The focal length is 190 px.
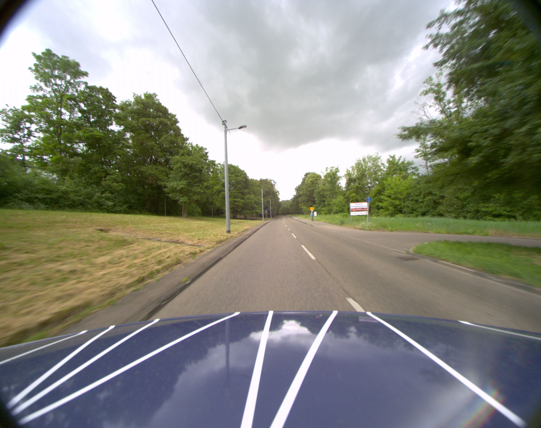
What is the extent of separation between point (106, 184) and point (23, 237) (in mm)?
17256

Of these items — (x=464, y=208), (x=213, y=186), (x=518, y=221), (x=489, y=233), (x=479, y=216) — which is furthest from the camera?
(x=213, y=186)

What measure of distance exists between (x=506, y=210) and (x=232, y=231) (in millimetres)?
27143

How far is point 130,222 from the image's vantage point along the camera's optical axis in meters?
13.2

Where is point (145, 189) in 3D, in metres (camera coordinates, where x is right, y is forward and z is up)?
(-18.92, 28.58, 4.05)

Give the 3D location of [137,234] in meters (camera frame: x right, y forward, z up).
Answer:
(-7.21, 10.25, -0.98)

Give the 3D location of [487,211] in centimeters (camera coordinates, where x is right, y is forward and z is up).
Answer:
(2343, 2067, 47)

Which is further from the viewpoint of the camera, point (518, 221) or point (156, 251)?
point (518, 221)

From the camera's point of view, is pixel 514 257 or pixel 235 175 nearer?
pixel 514 257

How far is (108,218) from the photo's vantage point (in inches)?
522

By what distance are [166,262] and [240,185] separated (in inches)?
1871

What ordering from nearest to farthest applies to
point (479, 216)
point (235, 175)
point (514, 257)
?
point (514, 257) < point (479, 216) < point (235, 175)

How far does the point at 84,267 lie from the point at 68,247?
2166 mm

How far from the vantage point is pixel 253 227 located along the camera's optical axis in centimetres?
2504

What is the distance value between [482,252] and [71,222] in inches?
692

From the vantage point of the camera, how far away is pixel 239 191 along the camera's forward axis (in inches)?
2041

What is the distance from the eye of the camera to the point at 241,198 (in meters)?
53.5

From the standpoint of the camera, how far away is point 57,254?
5.48 metres

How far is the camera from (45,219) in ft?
31.0

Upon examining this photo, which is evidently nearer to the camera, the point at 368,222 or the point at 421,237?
the point at 421,237

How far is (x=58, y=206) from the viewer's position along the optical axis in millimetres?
16965

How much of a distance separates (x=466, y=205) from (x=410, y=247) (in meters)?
27.0

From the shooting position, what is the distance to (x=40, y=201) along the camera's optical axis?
50.1 ft
